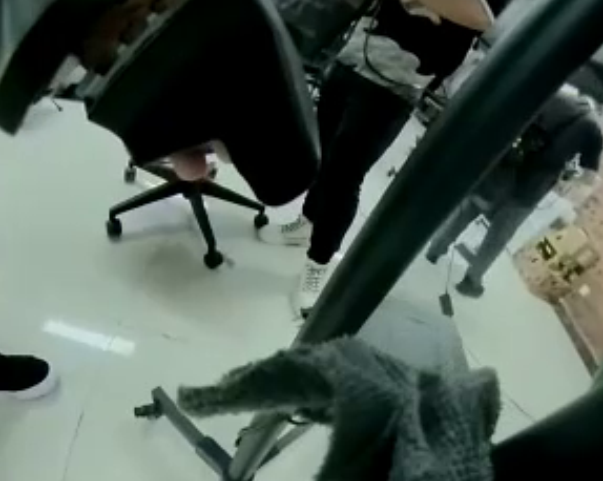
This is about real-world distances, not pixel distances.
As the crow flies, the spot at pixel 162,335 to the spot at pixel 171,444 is 33.5 centimetres.
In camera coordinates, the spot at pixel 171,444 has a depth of 69.0 centimetres.
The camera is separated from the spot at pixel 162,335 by 94.7 centimetres.
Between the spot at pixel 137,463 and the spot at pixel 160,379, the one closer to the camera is the spot at pixel 137,463.
